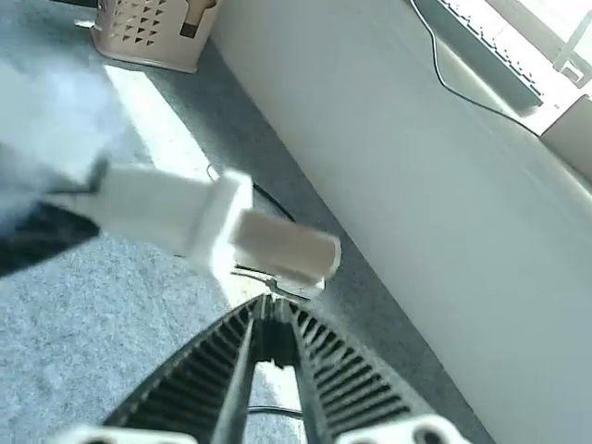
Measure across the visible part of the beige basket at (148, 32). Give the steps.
Real size ≈ 14.8 cm
Edge pixels: (92, 36), (207, 36)
Size in the image = 207 - 92 = 115 px
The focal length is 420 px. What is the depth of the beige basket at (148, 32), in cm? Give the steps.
Depth = focal length × real size / size in the image = 420 × 14.8 / 115 = 54.1 cm
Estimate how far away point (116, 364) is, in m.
0.335
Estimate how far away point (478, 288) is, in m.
0.469
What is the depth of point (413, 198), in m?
0.501
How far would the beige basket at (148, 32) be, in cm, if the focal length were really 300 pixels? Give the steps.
Depth = focal length × real size / size in the image = 300 × 14.8 / 115 = 38.6 cm
